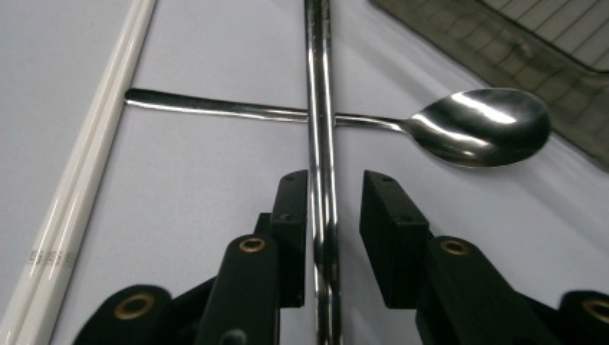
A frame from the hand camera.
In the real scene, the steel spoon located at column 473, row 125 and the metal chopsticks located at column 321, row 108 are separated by 2.5 inches, point to point.
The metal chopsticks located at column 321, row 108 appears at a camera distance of 5.6 inches.
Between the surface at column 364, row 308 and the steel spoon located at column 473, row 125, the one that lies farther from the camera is the steel spoon located at column 473, row 125.
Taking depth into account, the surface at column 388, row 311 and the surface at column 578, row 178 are 3.8 inches apart.
